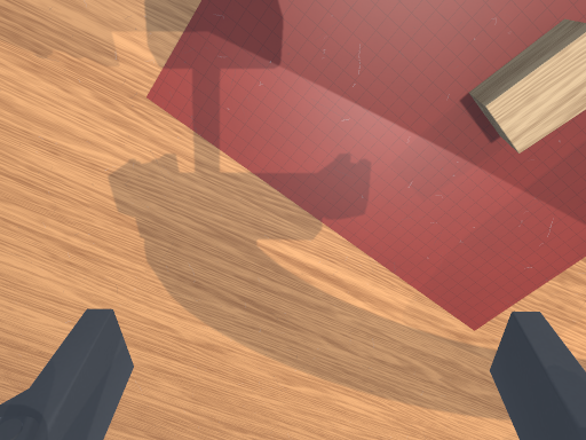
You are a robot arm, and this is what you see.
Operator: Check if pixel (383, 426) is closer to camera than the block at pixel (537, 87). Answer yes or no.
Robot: no
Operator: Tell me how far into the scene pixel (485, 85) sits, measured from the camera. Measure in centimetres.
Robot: Maybe 23.8 centimetres.
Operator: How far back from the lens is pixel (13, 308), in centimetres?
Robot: 37.1 centimetres.
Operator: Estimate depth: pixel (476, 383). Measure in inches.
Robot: Maybe 15.1 inches.
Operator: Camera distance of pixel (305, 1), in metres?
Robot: Close to 0.229 metres.
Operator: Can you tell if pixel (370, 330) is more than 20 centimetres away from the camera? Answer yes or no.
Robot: yes
